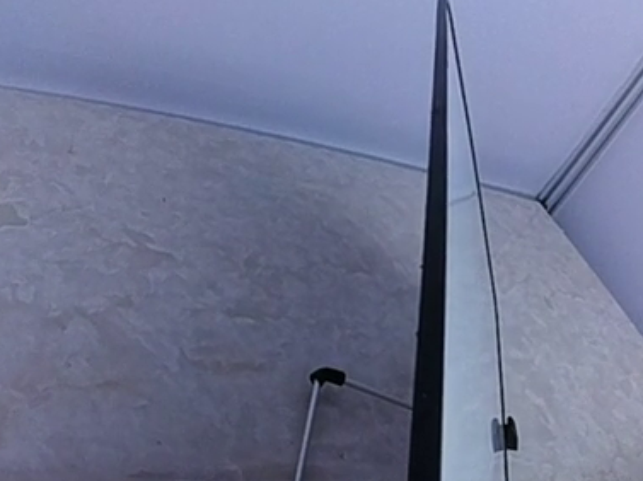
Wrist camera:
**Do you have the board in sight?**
Yep

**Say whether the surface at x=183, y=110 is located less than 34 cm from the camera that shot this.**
Nope

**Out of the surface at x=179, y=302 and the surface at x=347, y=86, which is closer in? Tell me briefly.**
The surface at x=179, y=302 is the nearer one.

